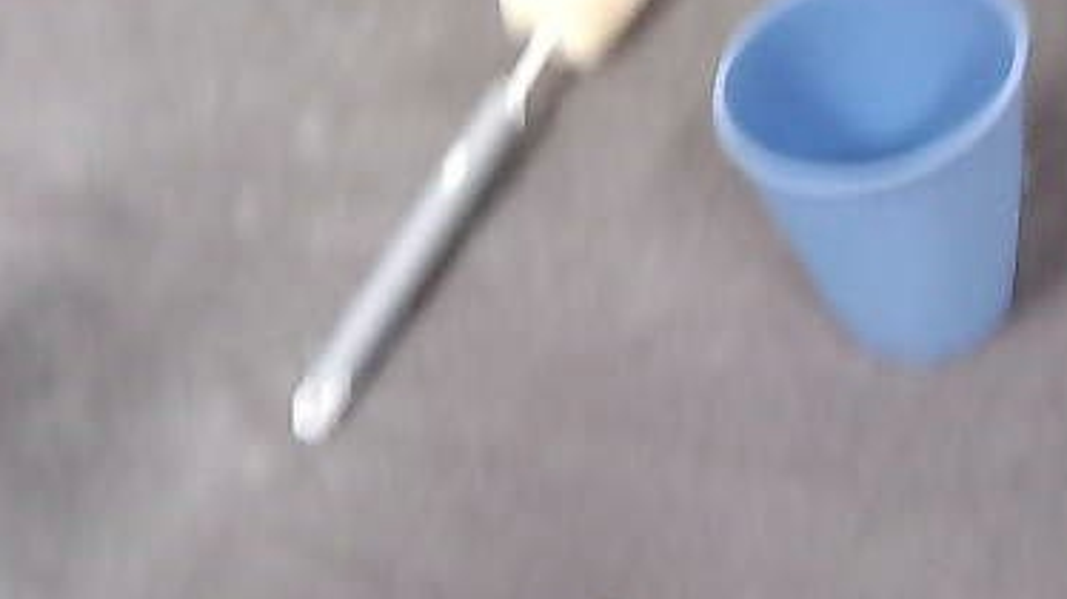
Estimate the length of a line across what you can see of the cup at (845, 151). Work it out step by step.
True span ≈ 7.7 cm
Endpoints: (723, 146), (1019, 159)
Span in pixels = √((1019 - 723)² + (159 - 146)²) = 296 px
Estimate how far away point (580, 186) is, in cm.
51.0
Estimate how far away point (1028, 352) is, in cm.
39.9
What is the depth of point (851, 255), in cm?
35.4
